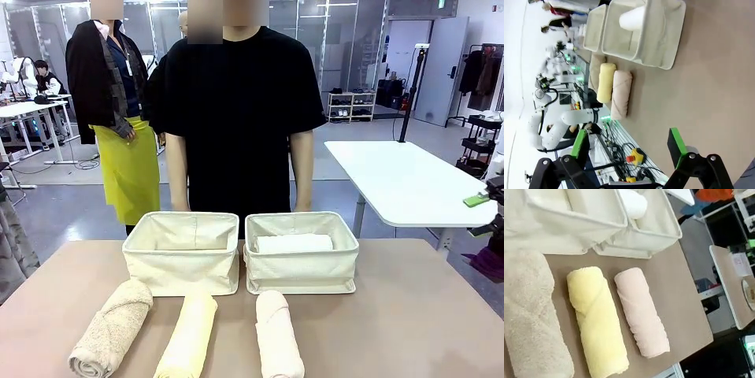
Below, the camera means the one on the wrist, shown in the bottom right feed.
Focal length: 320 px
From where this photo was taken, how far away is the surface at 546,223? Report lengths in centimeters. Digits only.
51.1
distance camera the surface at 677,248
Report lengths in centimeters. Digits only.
121.8
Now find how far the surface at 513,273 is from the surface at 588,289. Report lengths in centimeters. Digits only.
17.0
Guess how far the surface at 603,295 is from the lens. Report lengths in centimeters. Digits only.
59.9
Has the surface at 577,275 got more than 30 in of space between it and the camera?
No.
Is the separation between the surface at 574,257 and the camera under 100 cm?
Yes.
